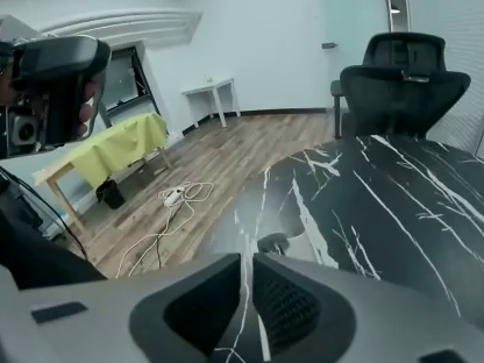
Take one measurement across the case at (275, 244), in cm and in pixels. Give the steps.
Real size ≈ 4.9 cm
Edges: (257, 244), (289, 244)
Size in the image = 289 - 257 = 32 px
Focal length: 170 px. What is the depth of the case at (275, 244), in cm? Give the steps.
Depth = focal length × real size / size in the image = 170 × 4.9 / 32 = 26.0 cm
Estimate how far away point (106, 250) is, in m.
1.171
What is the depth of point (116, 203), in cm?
160.7
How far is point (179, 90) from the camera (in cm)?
292.0
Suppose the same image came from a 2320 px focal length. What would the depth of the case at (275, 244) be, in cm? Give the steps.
Depth = focal length × real size / size in the image = 2320 × 4.9 / 32 = 355.2 cm
